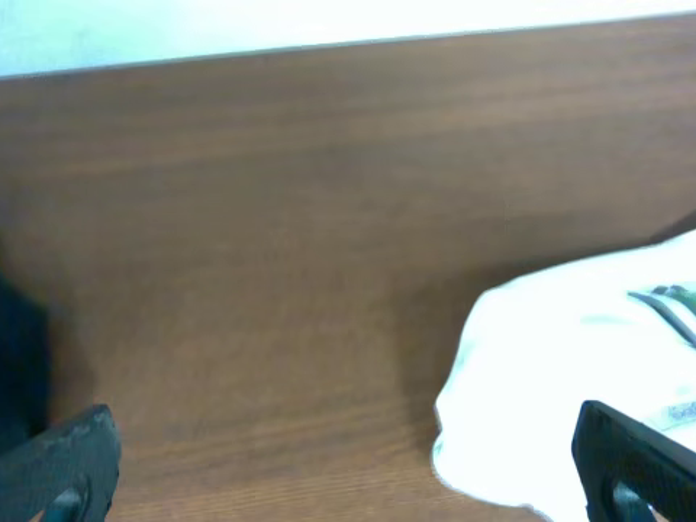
Measured along the approach axis, the fingertips are short of the cloth at (661, 331) by 6.5 inches.
With the gripper as reference, the cloth at (661, 331) sits to the right.
